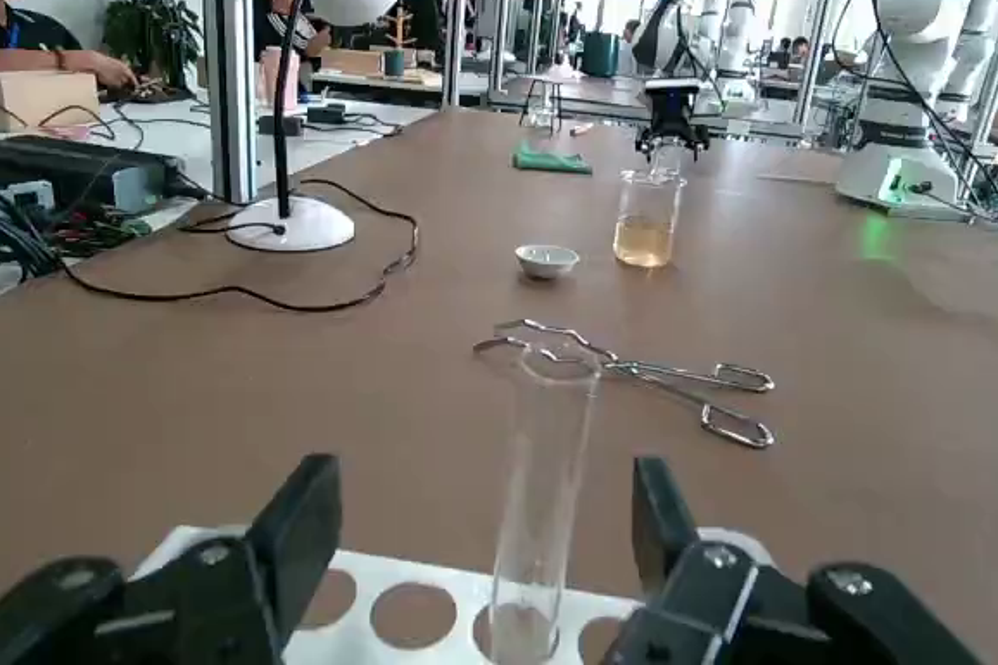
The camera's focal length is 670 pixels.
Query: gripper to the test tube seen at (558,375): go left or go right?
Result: Right.
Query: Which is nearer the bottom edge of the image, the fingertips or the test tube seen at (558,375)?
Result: The fingertips.
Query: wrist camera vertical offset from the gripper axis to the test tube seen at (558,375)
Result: Up: 2.7 cm.
